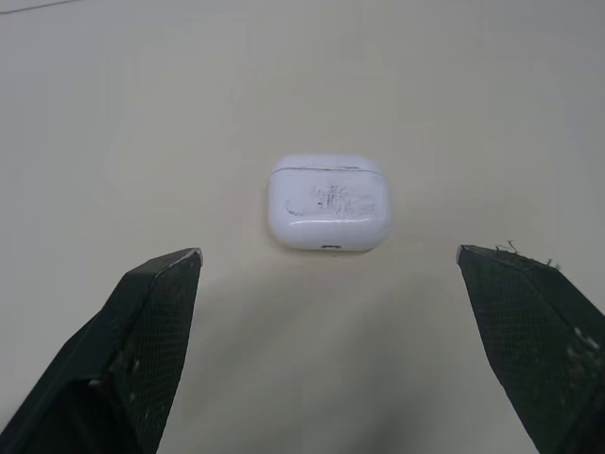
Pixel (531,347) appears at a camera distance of 0.070 metres.
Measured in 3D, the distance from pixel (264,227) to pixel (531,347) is 0.111 metres.
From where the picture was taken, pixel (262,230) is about 0.159 metres away.
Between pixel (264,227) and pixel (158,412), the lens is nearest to pixel (158,412).
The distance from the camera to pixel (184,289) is 0.088 metres.
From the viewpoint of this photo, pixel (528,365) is 0.070 metres away.
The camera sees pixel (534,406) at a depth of 0.069 metres.
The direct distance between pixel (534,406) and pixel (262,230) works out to 0.113 metres.
